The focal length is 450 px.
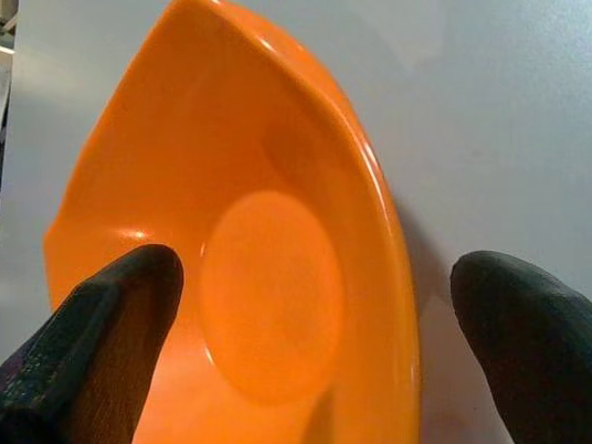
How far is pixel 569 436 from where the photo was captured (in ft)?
0.23

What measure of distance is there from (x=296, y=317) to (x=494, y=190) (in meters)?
0.08

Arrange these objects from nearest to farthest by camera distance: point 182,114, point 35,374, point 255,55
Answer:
point 35,374 → point 255,55 → point 182,114

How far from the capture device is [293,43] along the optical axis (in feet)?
0.34

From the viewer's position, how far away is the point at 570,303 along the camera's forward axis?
0.240 feet

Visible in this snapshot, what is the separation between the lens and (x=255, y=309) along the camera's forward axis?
6.85 inches

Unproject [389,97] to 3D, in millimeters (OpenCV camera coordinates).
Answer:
(29, -39, 141)

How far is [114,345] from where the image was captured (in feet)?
0.22

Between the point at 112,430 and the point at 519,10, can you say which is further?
the point at 519,10

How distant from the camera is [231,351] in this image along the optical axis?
0.18 meters

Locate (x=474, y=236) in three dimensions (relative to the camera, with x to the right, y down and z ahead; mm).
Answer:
(47, 4, 119)

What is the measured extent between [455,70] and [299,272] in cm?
7.8

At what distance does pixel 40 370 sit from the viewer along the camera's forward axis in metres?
0.06

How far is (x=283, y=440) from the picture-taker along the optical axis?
0.484ft

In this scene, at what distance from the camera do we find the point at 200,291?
192 millimetres

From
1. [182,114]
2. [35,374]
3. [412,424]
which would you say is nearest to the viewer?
[35,374]

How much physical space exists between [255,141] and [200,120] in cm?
2.4

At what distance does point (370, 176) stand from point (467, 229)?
1.94 inches

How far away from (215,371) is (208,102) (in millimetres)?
106

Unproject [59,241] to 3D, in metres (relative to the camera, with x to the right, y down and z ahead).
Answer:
(-0.109, 0.009, 0.201)

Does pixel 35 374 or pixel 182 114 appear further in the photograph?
pixel 182 114

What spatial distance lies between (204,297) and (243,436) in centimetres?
5.8
